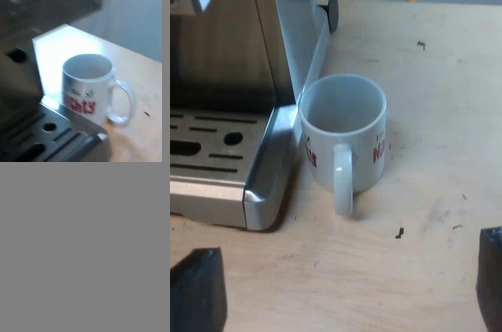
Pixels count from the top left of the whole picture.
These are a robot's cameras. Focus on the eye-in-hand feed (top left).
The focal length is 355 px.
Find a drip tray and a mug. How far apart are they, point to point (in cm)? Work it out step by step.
Drip tray: pixel (65, 146), depth ≈ 44.2 cm
Mug: pixel (88, 88), depth ≈ 50.3 cm
Difference in the image plane ≈ 8.0 cm
Depth difference = 50.3 − 44.2 = 6.1 cm
Total distance = √(difference in the image plane² + depth difference²) = √(8.0² + 6.1²) = 10.1 cm
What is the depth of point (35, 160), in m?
0.422
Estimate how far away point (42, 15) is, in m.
0.305
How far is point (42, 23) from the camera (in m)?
0.309
